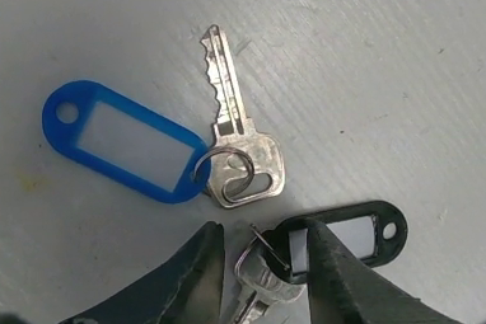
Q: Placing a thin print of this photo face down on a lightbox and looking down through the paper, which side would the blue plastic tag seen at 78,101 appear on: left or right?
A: right
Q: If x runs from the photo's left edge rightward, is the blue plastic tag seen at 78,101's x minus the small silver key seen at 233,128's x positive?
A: no
